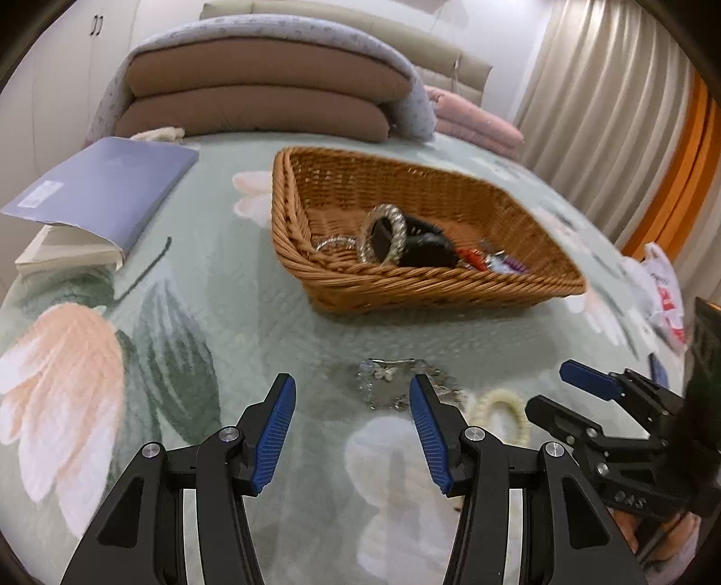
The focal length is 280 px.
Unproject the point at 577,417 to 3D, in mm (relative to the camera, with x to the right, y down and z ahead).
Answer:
(126, 62, 111)

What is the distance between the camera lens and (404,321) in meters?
0.20

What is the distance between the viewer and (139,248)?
0.613 ft

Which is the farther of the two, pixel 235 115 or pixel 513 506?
pixel 235 115

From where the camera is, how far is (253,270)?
0.20 meters

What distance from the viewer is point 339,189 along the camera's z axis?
0.26m

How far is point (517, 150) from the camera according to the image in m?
1.21

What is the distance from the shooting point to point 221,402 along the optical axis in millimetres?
131

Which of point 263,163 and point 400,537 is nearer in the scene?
point 400,537

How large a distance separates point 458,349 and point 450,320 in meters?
0.03

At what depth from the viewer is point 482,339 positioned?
0.21 m

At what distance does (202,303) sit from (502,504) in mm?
191

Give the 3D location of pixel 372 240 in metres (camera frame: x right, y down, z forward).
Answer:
(0.013, -0.050, 0.200)

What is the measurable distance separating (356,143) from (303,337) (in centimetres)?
52.0

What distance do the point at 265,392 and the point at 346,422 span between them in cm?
4.8

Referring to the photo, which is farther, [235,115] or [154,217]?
[235,115]

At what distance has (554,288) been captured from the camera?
179 mm

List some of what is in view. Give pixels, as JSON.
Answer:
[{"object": "silver chain", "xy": [397, 383]}]
